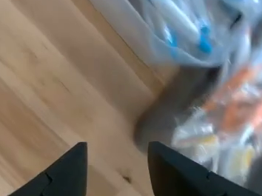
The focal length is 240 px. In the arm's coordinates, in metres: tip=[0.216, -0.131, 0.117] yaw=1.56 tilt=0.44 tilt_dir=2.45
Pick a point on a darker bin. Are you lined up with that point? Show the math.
Darker bin: at (258, 116)
Going straight down, the gripper lands at: (71, 124)
Error right in the picture ≈ 0.152 m
Error up in the picture ≈ 0.010 m
Picture right, in the arm's axes = (cos(yaw), sin(yaw)) = (cos(1.56), sin(1.56)) = (0.011, 1.000)
Picture up, in the arm's axes = (-sin(yaw), cos(yaw)) = (-1.000, 0.011)
Move = error right × picture right + error up × picture up = 0.152 × (0.011, 1.000) + 0.010 × (-1.000, 0.011) = (-0.008, 0.152) m
New position = tip + move = (0.216, -0.131) + (-0.008, 0.152) = (0.208, 0.021) m
Length of the move = √((-0.008)² + 0.152²) = 0.152 m
Lined up (within 0.02 m)? 0.152 ≥ 0.02, so no
